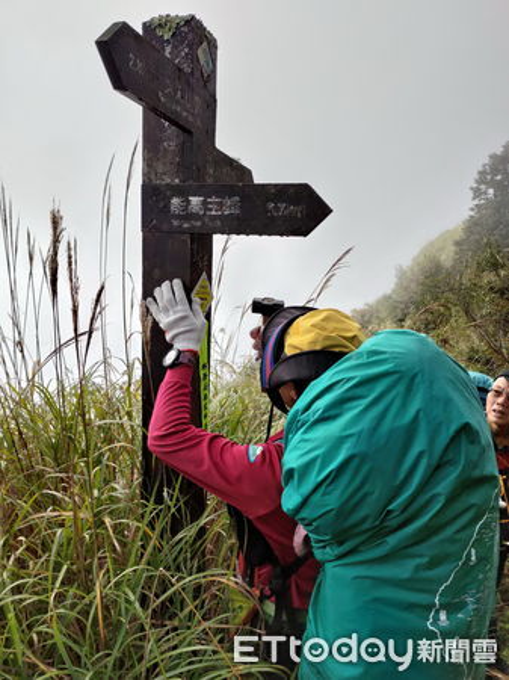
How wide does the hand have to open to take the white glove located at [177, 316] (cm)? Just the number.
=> 11
